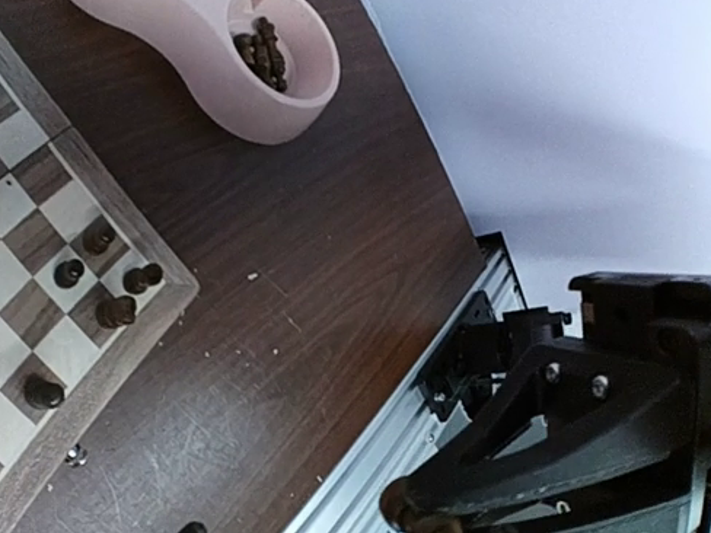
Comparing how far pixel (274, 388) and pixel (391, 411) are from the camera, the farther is pixel (391, 411).
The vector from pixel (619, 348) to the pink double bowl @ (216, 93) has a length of 13.6in.
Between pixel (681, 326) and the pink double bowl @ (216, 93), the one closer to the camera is pixel (681, 326).
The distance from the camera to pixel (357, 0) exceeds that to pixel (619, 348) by 17.4in.
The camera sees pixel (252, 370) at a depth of 14.7in.
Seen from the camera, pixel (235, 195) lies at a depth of 15.5in.
